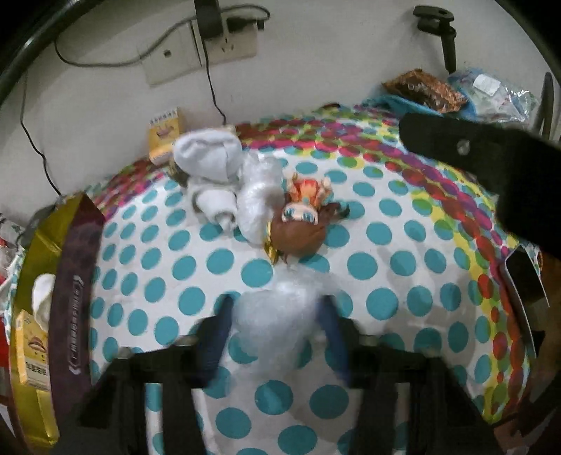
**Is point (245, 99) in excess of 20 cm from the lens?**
yes

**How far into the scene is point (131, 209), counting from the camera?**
roughly 22.9 cm

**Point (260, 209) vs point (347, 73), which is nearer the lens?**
point (260, 209)

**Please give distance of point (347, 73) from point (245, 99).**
roughly 18.8 cm

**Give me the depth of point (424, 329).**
roughly 11.8 cm

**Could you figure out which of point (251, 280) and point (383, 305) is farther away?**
point (251, 280)

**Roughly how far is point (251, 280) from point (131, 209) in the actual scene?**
roughly 19.6 cm

